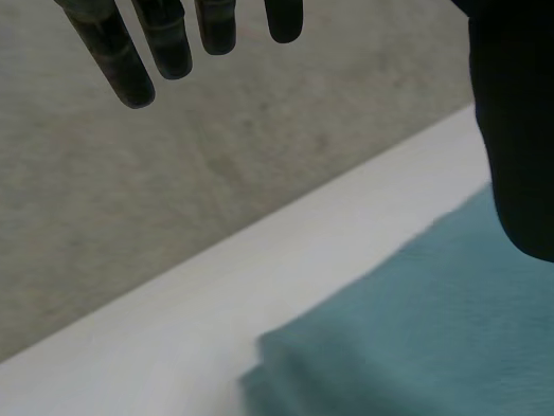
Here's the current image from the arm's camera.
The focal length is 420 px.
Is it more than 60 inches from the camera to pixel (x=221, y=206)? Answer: no
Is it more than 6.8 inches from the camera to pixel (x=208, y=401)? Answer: yes
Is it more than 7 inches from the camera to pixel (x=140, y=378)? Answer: yes
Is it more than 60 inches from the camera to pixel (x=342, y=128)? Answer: no
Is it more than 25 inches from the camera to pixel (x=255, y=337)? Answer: no
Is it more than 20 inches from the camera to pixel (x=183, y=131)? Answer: yes
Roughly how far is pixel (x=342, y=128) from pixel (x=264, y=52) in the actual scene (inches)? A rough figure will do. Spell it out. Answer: eight inches
